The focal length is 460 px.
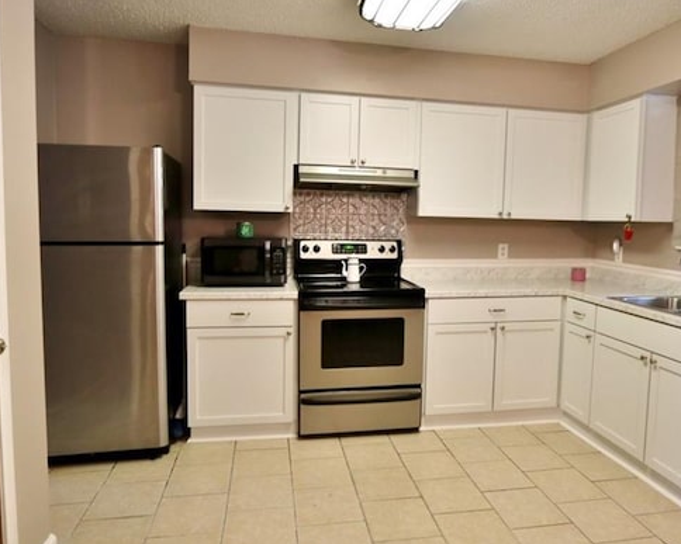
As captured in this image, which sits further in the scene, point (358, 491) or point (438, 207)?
point (438, 207)

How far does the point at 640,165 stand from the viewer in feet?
8.78

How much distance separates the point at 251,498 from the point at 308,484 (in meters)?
0.28

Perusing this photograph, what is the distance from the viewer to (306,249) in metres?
3.09

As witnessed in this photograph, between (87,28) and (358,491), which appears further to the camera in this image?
(87,28)

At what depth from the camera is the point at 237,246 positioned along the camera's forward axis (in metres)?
2.80

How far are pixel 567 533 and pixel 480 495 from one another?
397 millimetres

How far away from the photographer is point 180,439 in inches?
110

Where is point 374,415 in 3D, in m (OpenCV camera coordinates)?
(0.21, 0.85, 2.81)

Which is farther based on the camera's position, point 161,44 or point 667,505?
point 161,44

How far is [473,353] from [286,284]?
1243 mm

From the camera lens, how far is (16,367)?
5.27ft

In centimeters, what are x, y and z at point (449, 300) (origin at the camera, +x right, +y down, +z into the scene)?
(67, 17, 283)

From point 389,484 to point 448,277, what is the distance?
1529mm

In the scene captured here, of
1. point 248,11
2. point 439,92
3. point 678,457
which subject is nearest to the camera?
point 678,457

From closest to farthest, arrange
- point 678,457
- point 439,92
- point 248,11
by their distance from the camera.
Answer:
point 678,457, point 248,11, point 439,92

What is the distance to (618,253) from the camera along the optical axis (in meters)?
3.22

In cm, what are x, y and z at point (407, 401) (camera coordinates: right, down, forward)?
(41, 78, 284)

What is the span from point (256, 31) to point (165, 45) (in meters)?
0.74

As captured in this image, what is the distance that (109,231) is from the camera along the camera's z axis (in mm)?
2345

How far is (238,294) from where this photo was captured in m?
2.65

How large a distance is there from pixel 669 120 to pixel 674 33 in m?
0.53

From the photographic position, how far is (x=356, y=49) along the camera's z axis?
2843mm
